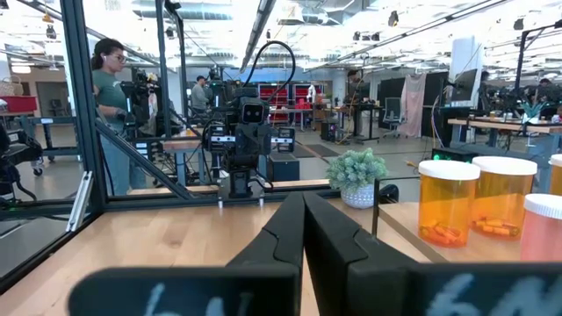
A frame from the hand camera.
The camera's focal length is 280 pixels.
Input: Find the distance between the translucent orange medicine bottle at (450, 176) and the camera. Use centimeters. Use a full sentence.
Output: The z-distance from the camera to the translucent orange medicine bottle at (450, 176) is 22.3 cm.
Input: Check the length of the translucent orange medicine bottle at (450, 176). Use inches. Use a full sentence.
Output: Along its longest axis, the translucent orange medicine bottle at (450, 176) measures 2.9 in.
